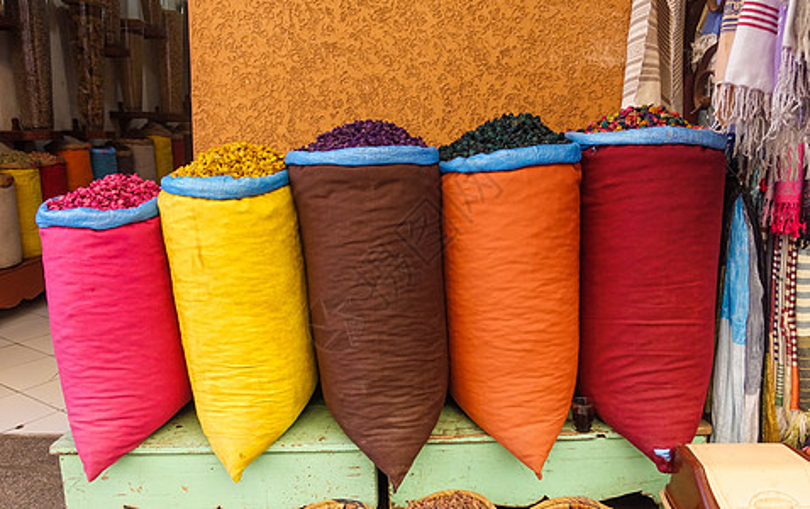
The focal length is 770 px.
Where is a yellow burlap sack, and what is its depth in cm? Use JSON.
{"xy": [239, 318], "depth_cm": 217.6}
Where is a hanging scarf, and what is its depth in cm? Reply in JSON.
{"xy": [732, 336], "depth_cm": 239.5}
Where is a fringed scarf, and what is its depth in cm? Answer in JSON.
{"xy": [788, 195], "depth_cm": 228.3}
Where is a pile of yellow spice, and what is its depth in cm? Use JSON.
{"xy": [234, 162], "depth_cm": 221.9}
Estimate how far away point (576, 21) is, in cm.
286.5
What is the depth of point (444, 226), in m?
2.303
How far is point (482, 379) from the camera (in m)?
2.314
